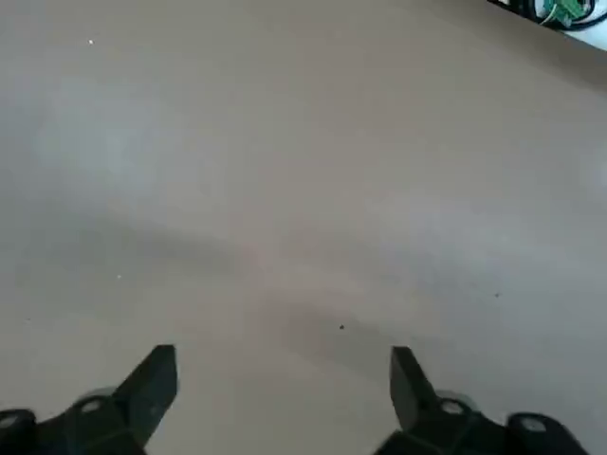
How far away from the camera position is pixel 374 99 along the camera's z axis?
30.1cm

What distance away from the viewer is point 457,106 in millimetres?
306

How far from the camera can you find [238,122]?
0.969ft

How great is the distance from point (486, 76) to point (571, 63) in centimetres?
7.5

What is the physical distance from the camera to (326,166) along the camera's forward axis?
11.93 inches

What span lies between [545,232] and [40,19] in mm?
446

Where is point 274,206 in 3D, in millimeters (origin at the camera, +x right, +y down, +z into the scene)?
(-25, -22, 303)

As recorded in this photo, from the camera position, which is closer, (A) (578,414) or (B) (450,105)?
(B) (450,105)

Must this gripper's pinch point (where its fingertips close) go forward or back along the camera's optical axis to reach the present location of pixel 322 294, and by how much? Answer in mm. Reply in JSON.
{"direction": "forward", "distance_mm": 156}

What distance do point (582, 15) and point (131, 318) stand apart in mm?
448

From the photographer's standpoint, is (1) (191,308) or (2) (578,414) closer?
(1) (191,308)

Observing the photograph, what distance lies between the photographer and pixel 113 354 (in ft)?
1.00

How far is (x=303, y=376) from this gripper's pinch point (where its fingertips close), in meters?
0.18

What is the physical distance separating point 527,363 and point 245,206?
28.8 centimetres

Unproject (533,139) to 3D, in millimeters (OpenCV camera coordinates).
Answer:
(196, -80, 313)

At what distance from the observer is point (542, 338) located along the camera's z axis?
32.9 centimetres

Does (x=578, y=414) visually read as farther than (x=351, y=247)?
Yes

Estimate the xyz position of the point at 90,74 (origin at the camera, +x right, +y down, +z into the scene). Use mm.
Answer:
(-168, -124, 285)

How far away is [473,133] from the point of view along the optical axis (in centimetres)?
30.9

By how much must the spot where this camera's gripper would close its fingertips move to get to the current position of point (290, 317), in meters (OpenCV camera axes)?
(-0.004, 0.021, 0.156)

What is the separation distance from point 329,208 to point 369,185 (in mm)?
38

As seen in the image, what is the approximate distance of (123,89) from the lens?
287mm

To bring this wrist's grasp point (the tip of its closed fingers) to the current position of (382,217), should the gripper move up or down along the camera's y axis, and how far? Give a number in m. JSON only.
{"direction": "up", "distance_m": 0.063}

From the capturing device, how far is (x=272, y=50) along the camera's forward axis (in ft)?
0.96

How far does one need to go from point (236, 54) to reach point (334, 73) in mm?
79
